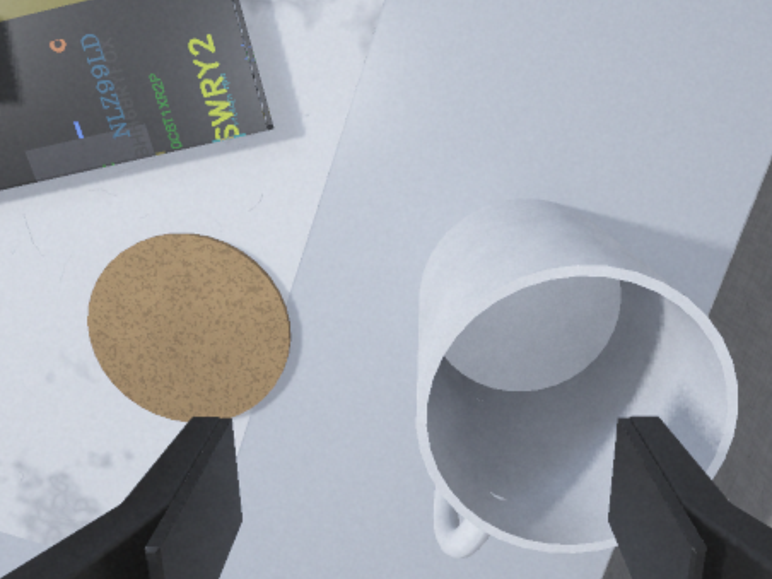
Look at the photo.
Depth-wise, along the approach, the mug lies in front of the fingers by fifteen centimetres.
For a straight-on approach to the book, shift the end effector fifteen centimetres to the left and ten centimetres up.
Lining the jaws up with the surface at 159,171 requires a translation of eleven centimetres to the left and four centimetres up.
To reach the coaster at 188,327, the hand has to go left.
